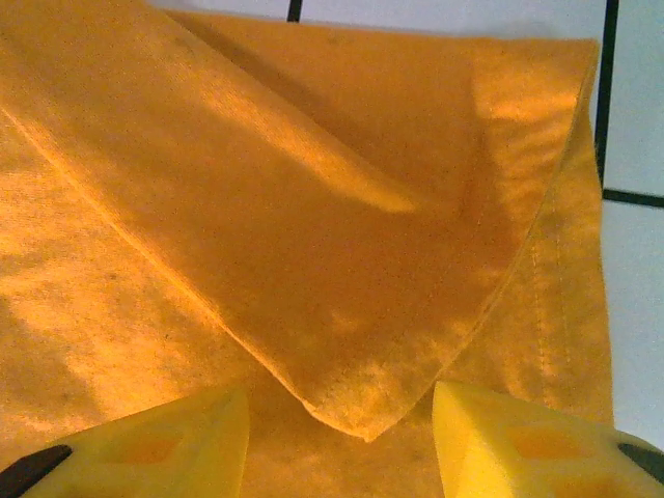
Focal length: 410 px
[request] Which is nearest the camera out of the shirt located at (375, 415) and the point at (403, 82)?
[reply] shirt located at (375, 415)
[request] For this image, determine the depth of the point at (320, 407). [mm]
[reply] 103
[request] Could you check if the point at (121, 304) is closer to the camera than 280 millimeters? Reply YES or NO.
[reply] YES
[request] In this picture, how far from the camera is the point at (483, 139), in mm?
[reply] 122
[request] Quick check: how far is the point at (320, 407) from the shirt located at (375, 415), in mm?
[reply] 14
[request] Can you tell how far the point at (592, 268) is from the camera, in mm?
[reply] 121
